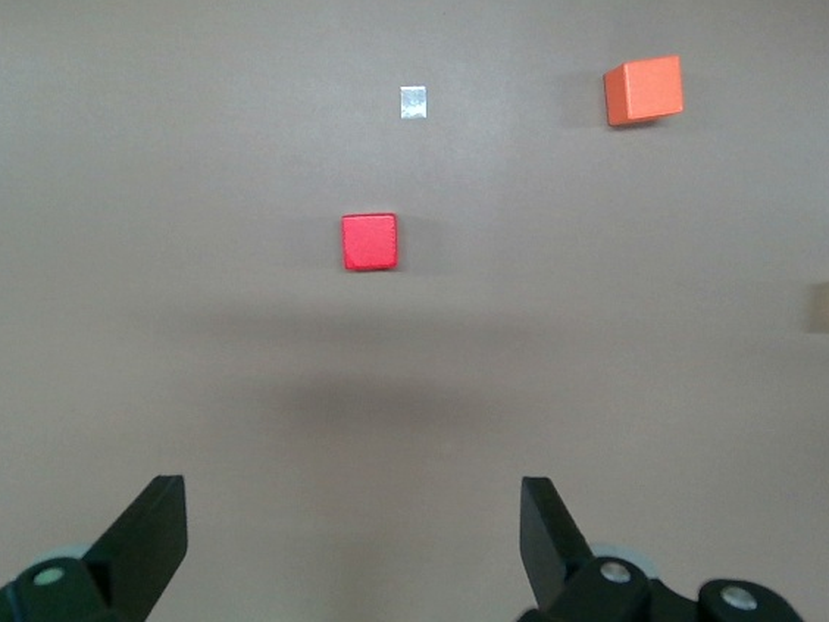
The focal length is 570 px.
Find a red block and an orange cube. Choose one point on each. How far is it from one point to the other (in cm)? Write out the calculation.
Red block: at (368, 236), depth ~ 51.8 cm
Orange cube: at (643, 88), depth ~ 49.8 cm
Difference across the image ~ 27.4 cm
Depth difference = 51.8 - 49.8 = 2.0 cm
Total distance = sqrt(difference across the image**2 + depth difference**2) = sqrt(27.4**2 + 2.0**2) = 27.5 cm
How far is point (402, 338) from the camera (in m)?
0.578
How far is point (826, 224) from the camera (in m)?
0.560
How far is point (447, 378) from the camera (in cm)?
58.4
